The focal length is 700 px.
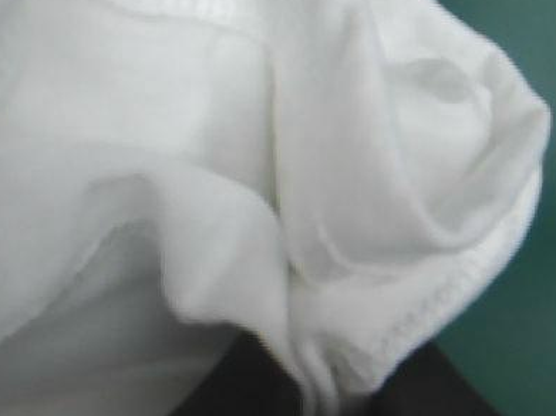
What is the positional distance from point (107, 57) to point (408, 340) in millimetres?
71

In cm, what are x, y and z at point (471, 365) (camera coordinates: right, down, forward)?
(3.7, 3.0, 13.6)

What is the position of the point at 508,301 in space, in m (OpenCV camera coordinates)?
(0.043, 0.017, 0.131)

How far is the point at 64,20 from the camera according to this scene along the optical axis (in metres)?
0.12

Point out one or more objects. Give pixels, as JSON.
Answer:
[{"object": "T-shirt", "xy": [130, 129]}]

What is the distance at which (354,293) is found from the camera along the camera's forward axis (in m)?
0.11

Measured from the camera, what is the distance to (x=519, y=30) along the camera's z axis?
0.12 meters

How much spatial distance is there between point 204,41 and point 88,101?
2.3 cm

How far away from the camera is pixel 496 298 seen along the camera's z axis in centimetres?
13.1

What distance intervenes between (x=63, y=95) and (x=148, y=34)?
0.02 metres

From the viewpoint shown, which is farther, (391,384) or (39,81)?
(39,81)

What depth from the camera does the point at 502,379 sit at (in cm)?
13.6

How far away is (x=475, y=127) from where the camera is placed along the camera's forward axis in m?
0.12

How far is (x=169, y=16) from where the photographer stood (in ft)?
0.40

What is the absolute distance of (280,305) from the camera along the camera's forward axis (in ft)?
0.34

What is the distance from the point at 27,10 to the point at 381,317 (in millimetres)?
81

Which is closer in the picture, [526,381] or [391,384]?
[391,384]
